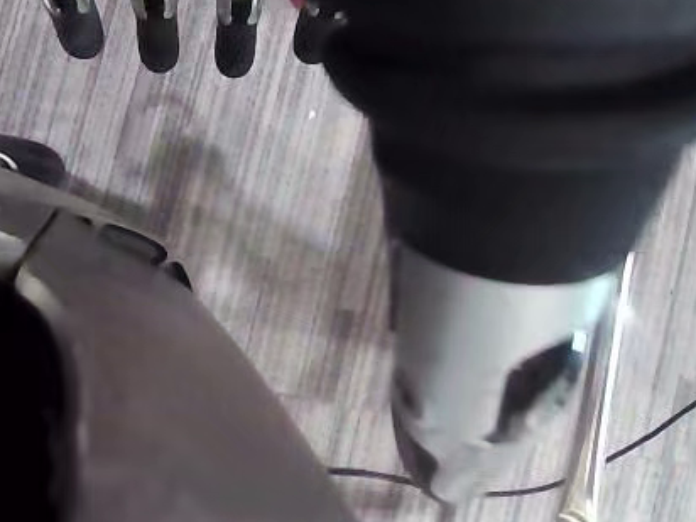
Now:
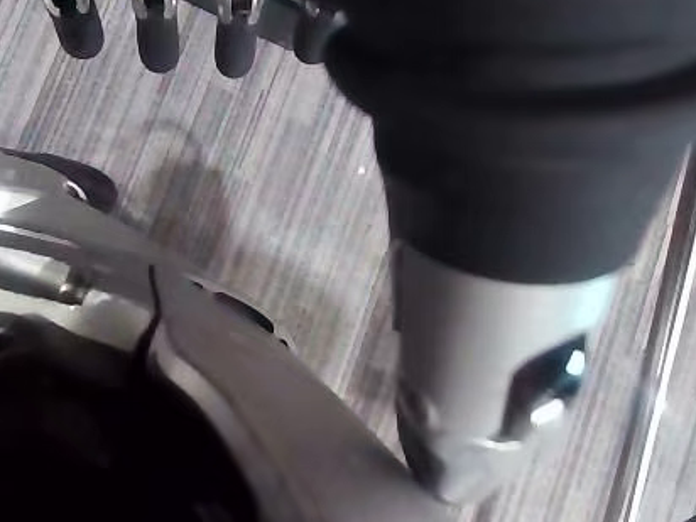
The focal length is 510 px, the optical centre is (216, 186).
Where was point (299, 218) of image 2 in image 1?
[253, 169]
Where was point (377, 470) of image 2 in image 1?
[233, 378]
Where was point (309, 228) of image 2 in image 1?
[265, 178]
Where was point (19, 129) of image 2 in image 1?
out of view
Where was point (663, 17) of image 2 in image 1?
on the gripper
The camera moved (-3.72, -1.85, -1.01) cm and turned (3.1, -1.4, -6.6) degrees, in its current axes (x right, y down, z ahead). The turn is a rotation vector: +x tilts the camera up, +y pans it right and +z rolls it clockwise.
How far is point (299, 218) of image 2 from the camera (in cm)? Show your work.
Same point in image 1: (253, 169)
Lens distortion: small
With the camera's turn undone = (253, 169) rotated by (-3.1, 1.4, 6.6) degrees = (266, 202)
Shift in x = 266 - 299 = -33 px
Pixels from centre = 266 - 216 = 50 px
Depth = (focal length * move right - pixels from centre * move ahead) / shift = (510 * (-3.72) - 50 * (-1.01)) / (-33) = (-1897.2 - (-50.5)) / (-33) = -1846.7 / (-33) = 56.0 cm
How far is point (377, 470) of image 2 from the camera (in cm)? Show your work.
Same point in image 1: (233, 378)
Lens distortion: small
With the camera's turn undone = (233, 378) rotated by (-3.1, 1.4, 6.6) degrees = (222, 412)
Shift in x = 222 - 377 = -155 px
Pixels from centre = 222 - 216 = 6 px
Depth = (focal length * move right - pixels from centre * move ahead) / shift = (510 * (-3.72) - 6 * (-1.01)) / (-155) = (-1897.2 - (-6.06)) / (-155) = -1891.14 / (-155) = 12.2 cm
